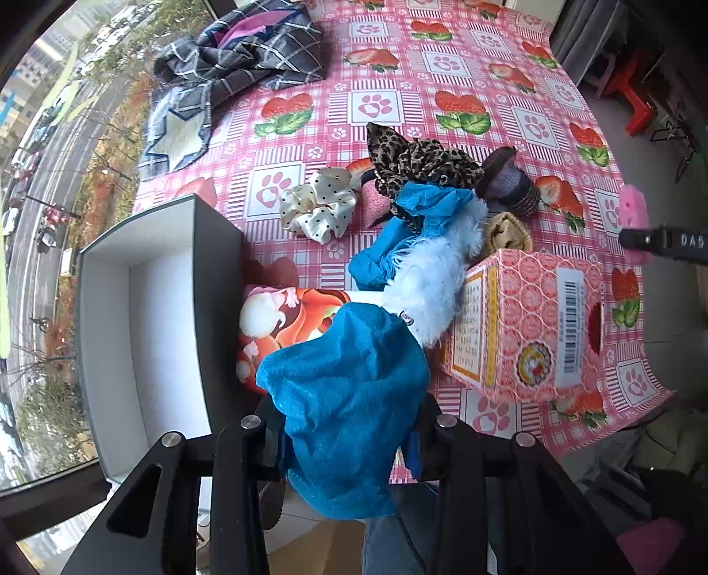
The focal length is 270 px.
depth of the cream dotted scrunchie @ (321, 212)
It's about 239 mm away.
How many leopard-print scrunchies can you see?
Just one.
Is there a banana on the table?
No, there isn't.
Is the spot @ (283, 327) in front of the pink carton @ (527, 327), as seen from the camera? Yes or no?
No.
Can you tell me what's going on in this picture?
A black gripper holds up a blue cloth over a table by a window, where scrunchies, other fabric items, a pink patterned box and an open grey box sit on a pink strawberry-and-paw-print tablecloth.
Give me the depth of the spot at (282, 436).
About 73 mm.
